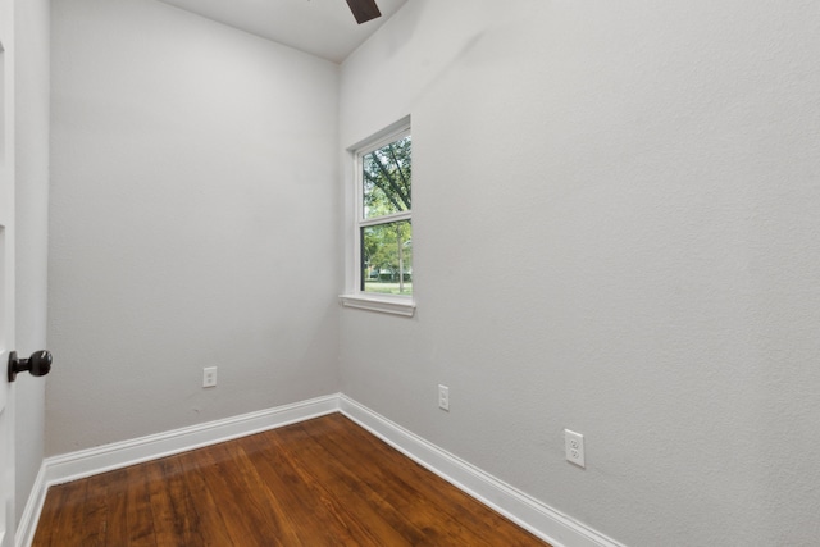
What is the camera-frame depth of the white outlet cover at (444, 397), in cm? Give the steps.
Edges: (443, 384), (443, 410)
Real size across the view ≈ 13.6 cm
Size in the image = 410 - 384 = 26 px
Focal length ≈ 370 px
Distance = focal length · real size / size in the image = 370 · 13.6 / 26 = 193.5 cm
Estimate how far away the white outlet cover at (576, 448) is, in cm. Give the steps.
Edges: (573, 431), (575, 465)
Real size across the view ≈ 12.8 cm
Size in the image = √((575 - 573)² + (465 - 431)²) = 34 px
Distance = focal length · real size / size in the image = 370 · 12.8 / 34 = 139.3 cm
